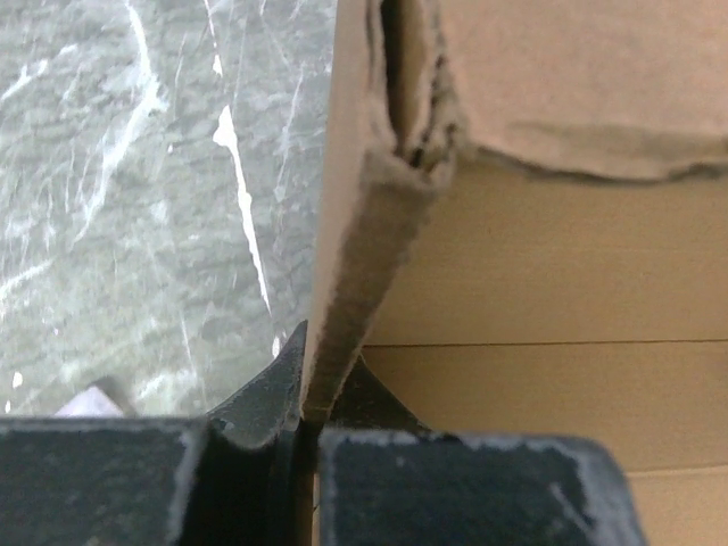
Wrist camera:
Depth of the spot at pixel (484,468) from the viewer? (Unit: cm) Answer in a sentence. From where the picture was taken, the spot at pixel (484,468) is about 3.3 cm away.
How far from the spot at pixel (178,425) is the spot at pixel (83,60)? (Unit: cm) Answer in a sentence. Measured point to point, the spot at pixel (83,60) and the spot at pixel (178,425) are 25.3 cm apart.
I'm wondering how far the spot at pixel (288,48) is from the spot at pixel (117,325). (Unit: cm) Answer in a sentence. The direct distance between the spot at pixel (117,325) and the spot at pixel (288,48) works out to 15.9 cm.
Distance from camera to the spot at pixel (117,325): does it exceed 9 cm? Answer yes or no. yes
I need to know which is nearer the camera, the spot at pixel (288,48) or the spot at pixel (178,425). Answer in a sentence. Of the spot at pixel (288,48) and the spot at pixel (178,425), the camera is closer to the spot at pixel (178,425).
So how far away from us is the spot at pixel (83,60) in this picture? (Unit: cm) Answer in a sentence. The depth of the spot at pixel (83,60) is 22.7 cm.
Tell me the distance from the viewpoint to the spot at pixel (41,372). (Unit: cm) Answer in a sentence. Relative to the camera, the spot at pixel (41,372) sits at a depth of 18.8 cm.
